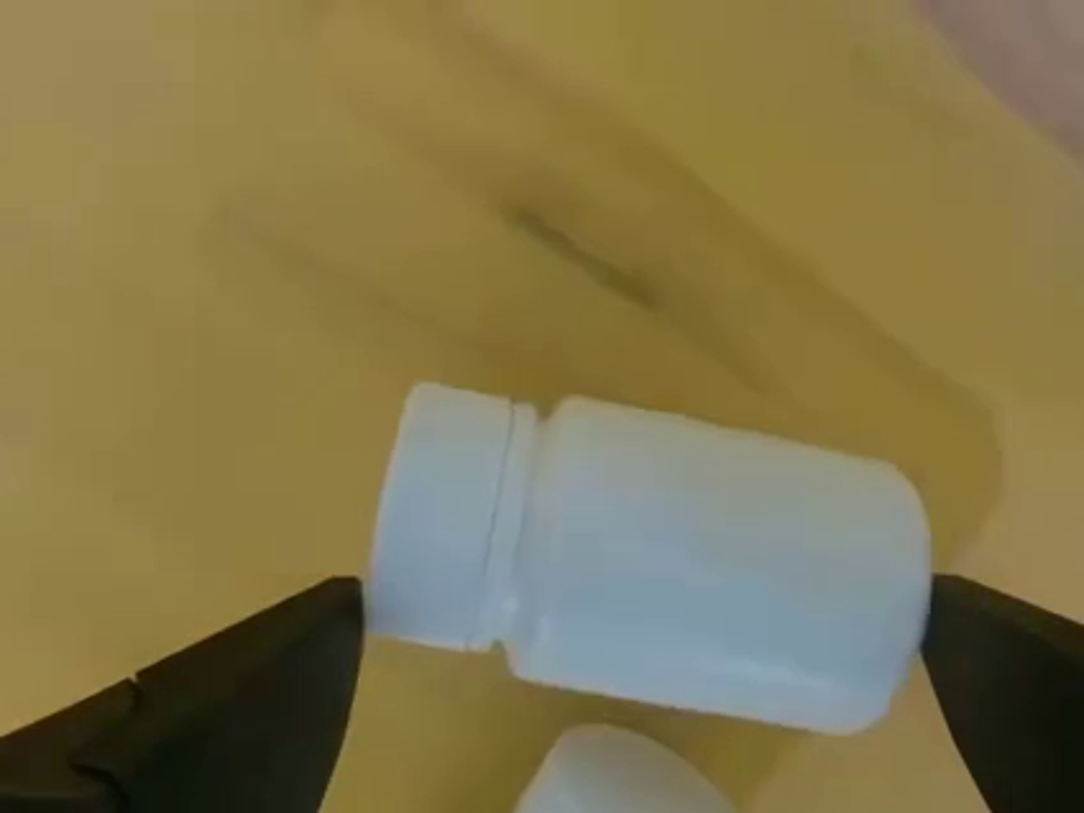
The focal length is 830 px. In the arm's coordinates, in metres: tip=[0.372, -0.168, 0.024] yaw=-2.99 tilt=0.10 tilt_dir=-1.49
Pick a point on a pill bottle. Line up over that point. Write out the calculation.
Pill bottle: at (655, 556)
Going straight down, the gripper lands at: (647, 605)
Offset right in the picture ≈ 0.000 m
Offset up in the picture ≈ 0.009 m
Picture right, in the arm's axes = (cos(yaw), sin(yaw)) = (cos(-2.99), sin(-2.99)) = (-0.989, -0.151)
Picture up, in the arm's axes = (-sin(yaw), cos(yaw)) = (0.151, -0.989)
Move = offset right × picture right + offset up × picture up = 0.000 × (-0.989, -0.151) + 0.009 × (0.151, -0.989) = (0.001, -0.009) m
Goal = tip + move = (0.372, -0.168) + (0.001, -0.009) = (0.373, -0.177) m
Length of the move = √(0.001² + (-0.009)²) = 0.009 m
Lined up already (within 0.02 m)? 0.009 < 0.02, so yes
